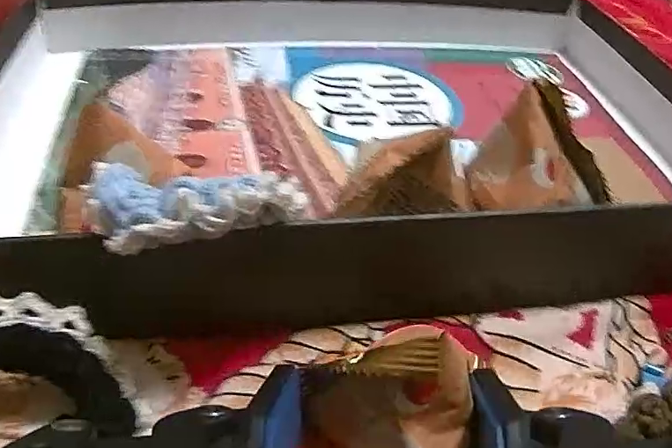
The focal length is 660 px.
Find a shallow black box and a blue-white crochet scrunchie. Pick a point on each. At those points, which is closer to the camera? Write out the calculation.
Shallow black box: at (357, 273), depth ≈ 18.3 cm
Blue-white crochet scrunchie: at (189, 207), depth ≈ 15.4 cm
Depths: 15.4 < 18.3
Answer: blue-white crochet scrunchie
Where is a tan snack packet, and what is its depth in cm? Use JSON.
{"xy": [392, 431], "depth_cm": 13.4}
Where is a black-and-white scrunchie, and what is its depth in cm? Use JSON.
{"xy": [13, 378], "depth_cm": 15.3}
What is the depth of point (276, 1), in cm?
34.0
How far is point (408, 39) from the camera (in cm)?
36.2
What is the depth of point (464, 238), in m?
0.184
